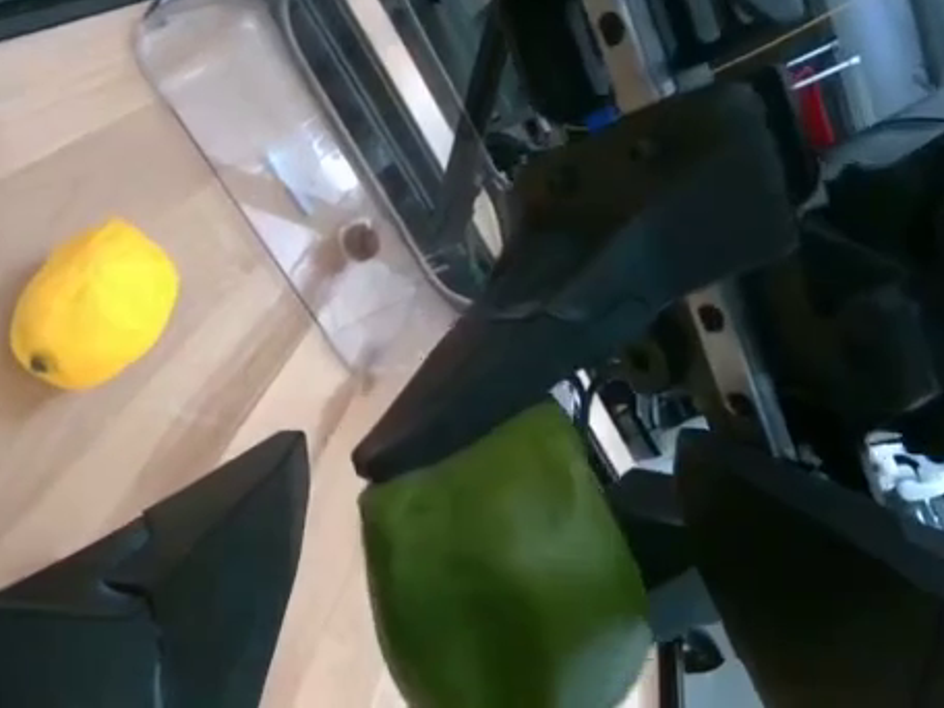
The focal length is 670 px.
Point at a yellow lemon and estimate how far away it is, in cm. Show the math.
Pixel: (98, 297)
Edges: (39, 377), (149, 240)
Size in pixels = sqrt((149 - 39)**2 + (377 - 240)**2) = 176 px
True size ~ 6.2 cm
Depth = focal length * true size / size in pixels = 670 * 6.2 / 176 = 23.6 cm
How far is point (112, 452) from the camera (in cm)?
25.6
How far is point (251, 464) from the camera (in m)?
0.089
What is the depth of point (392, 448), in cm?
10.1
